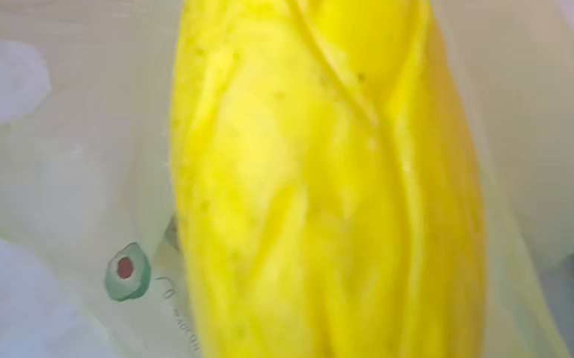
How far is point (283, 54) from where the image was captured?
2.44 inches

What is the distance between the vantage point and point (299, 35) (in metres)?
0.062

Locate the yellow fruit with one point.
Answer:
(321, 178)

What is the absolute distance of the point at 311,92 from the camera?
0.061 m

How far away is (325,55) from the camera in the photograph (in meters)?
0.061
